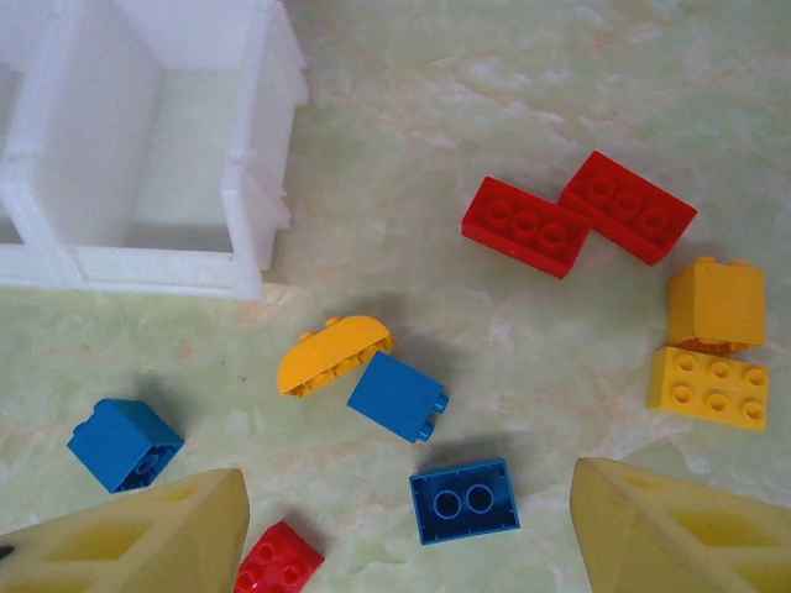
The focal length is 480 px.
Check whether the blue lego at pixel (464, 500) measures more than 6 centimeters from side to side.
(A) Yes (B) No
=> (B) No
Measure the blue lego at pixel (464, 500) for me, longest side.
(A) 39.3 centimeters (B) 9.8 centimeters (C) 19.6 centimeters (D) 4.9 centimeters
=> (D) 4.9 centimeters
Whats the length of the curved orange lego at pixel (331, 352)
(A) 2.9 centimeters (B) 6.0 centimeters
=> (B) 6.0 centimeters
